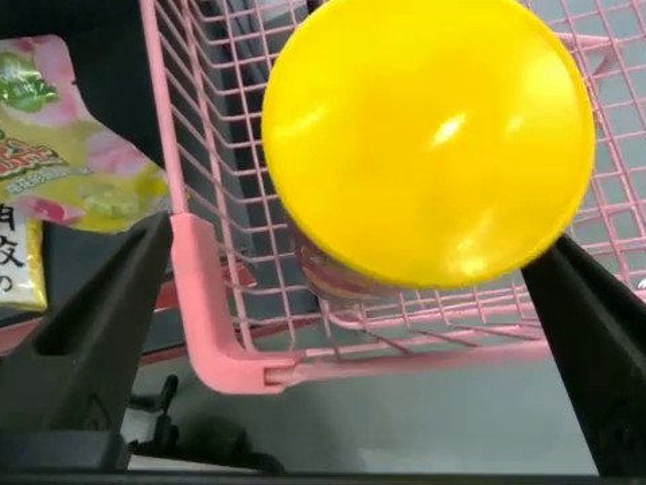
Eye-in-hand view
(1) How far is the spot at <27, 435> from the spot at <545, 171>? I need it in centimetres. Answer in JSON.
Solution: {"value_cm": 9.7}
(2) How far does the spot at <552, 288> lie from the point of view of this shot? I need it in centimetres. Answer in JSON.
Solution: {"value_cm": 10.4}
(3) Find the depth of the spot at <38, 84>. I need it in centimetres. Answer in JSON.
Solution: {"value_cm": 24.6}
